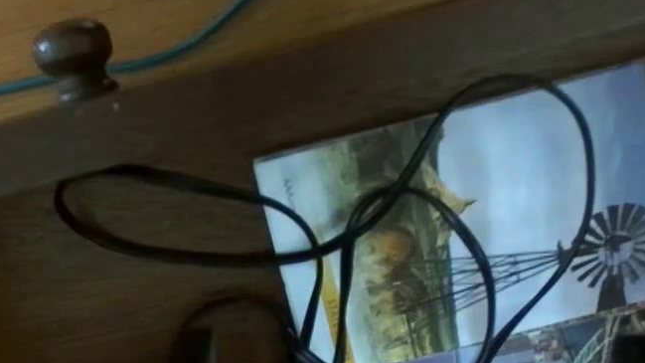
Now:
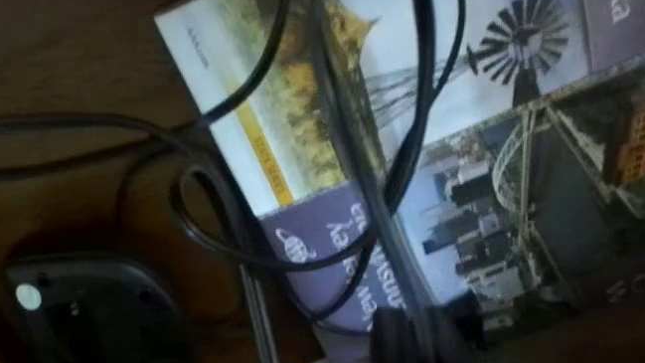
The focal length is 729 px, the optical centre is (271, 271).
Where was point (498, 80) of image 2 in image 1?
[585, 281]
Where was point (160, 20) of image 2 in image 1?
[259, 166]
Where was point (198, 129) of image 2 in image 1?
[271, 277]
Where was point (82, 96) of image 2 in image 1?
[162, 225]
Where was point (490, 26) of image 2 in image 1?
[583, 227]
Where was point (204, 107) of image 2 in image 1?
[283, 256]
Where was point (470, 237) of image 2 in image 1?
out of view
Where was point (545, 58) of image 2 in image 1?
[634, 267]
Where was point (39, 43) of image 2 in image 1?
[156, 154]
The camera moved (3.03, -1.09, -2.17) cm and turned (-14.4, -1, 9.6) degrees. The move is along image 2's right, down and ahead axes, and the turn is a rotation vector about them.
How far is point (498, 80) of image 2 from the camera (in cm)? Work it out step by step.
Same point in image 1: (585, 281)
Lens distortion: small
With the camera's turn undone = (585, 281) rotated by (14.4, 1, -9.6) degrees = (594, 38)
Disparity in x = 594 − 498 = 96 px
Pixels from centre = 594 − 271 = 323 px
Depth = (focal length × move right − pixels from centre × move ahead) / disparity = (729 × 3.03 − 323 × (-2.17)) / 96 = (2208.87 − (-700.91)) / 96 = 2909.78 / 96 = 30.3 cm
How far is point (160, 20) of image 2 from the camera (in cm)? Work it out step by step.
Same point in image 1: (259, 166)
Lens distortion: small
With the camera's turn undone = (259, 166) rotated by (14.4, 1, -9.6) degrees = (237, -29)
Disparity in x = 237 − 160 = 77 px
Pixels from centre = 237 − 271 = -34 px
Depth = (focal length × move right − pixels from centre × move ahead) / disparity = (729 × 3.03 − (-34) × (-2.17)) / 77 = (2208.87 − 73.78) / 77 = 2135.09 / 77 = 27.7 cm
